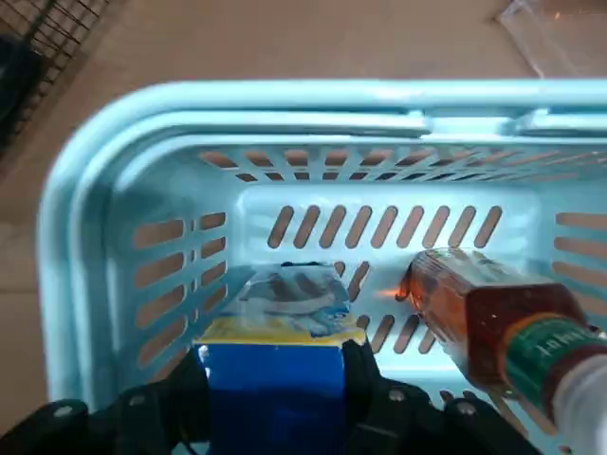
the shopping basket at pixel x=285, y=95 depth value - 5.0 in
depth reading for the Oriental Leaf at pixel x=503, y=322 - 6.9 in
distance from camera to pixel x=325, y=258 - 12.3 in
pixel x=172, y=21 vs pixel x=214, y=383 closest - pixel x=214, y=383
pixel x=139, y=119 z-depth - 5.1 in
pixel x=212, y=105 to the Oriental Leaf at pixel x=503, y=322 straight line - 6.4 in
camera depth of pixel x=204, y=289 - 9.8 in
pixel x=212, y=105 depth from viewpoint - 5.0 in
